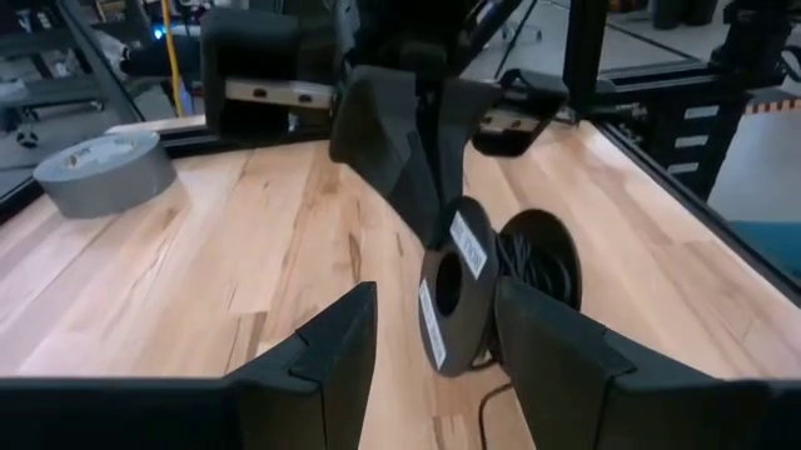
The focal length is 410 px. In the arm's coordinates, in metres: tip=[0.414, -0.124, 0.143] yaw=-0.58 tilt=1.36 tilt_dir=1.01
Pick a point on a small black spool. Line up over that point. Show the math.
Small black spool: at (463, 339)
Where the gripper would land: below the picture
Offset right in the picture ≈ 0.007 m
Offset up in the picture ≈ 0.012 m
Picture right, in the arm's axes = (cos(yaw), sin(yaw)) = (cos(-0.58), sin(-0.58)) = (0.836, -0.548)
Picture up, in the arm's axes = (-sin(yaw), cos(yaw)) = (0.548, 0.836)
Move = offset right · picture right + offset up · picture up = 0.007 · (0.836, -0.548) + 0.012 · (0.548, 0.836) = (0.012, 0.006) m
Goal = tip + move = (0.414, -0.124) + (0.012, 0.006) = (0.426, -0.118) m
Length of the move = √(0.012² + 0.006²) = 0.013 m
Lined up to begin with (within 0.02 m)? 0.013 < 0.02, so yes
